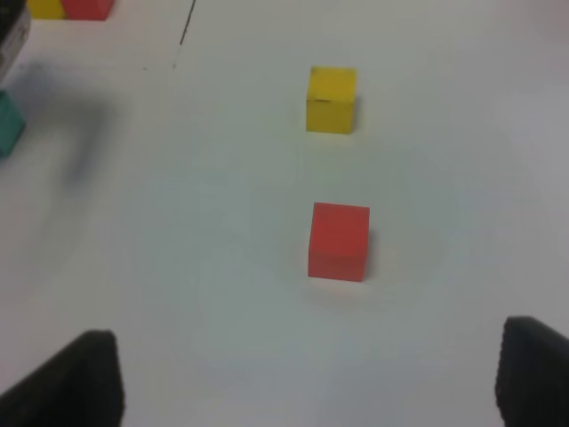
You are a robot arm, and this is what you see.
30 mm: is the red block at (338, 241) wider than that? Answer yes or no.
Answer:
yes
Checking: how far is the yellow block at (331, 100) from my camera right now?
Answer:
approx. 451 mm
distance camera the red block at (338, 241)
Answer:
approx. 371 mm
